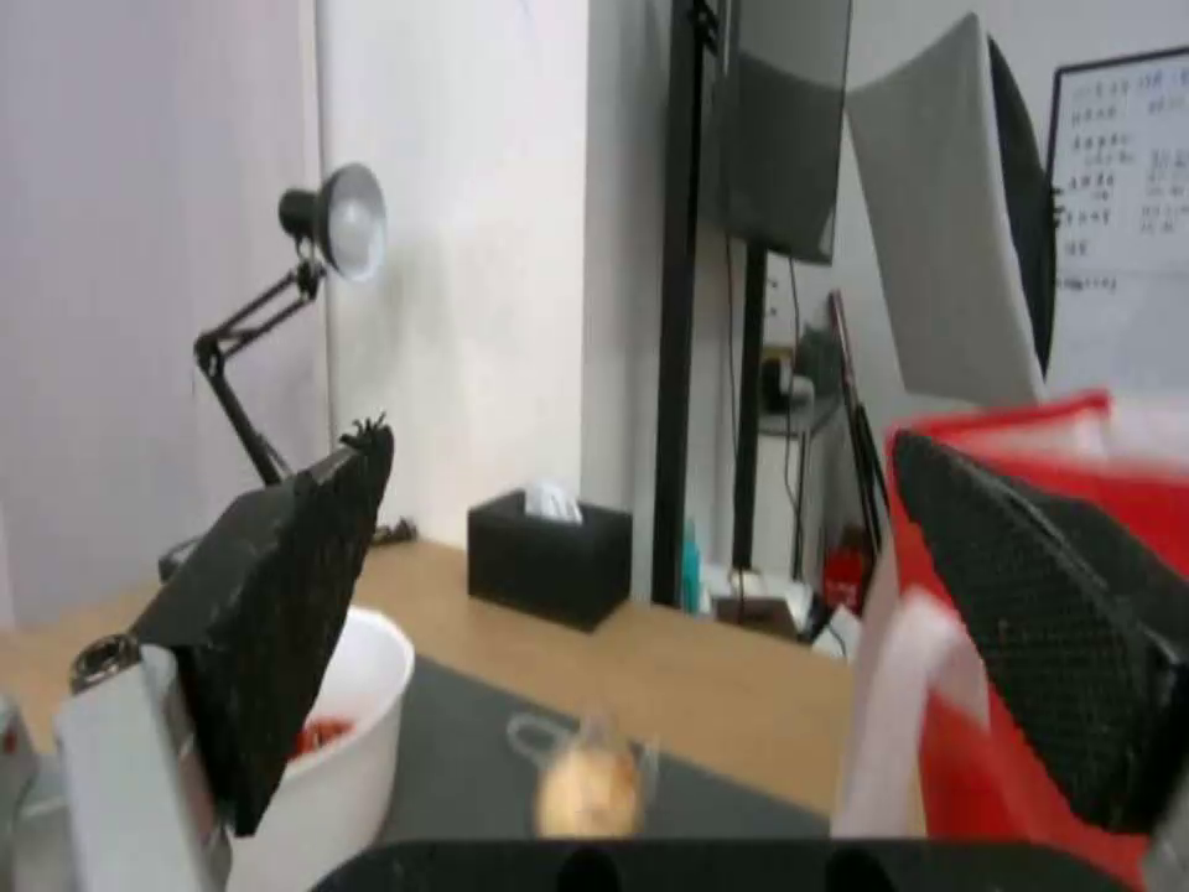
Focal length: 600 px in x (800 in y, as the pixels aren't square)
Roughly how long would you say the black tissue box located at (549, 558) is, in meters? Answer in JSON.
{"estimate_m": 0.235}
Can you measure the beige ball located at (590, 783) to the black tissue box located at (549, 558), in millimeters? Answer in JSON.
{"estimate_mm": 360}
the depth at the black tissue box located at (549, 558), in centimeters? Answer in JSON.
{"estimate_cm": 78.8}
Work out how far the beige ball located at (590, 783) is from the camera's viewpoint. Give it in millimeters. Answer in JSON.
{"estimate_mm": 441}
